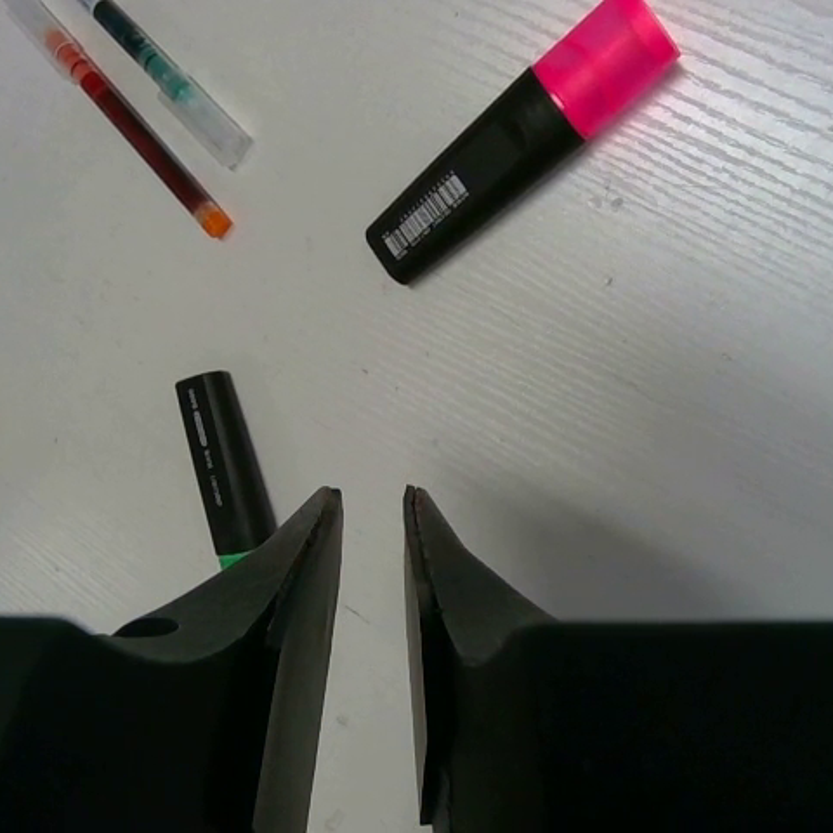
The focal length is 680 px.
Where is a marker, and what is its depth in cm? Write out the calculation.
Location: (618, 51)
Edges: (490, 108), (547, 171)
Apparent size = sqrt((547 - 490)**2 + (171 - 108)**2) = 85 px
Physical size ~ 2.5 cm
Depth = focal length * physical size / apparent size = 680 * 2.5 / 85 = 20.0 cm
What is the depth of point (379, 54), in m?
0.226
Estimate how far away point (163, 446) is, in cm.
30.0
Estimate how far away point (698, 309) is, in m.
0.201
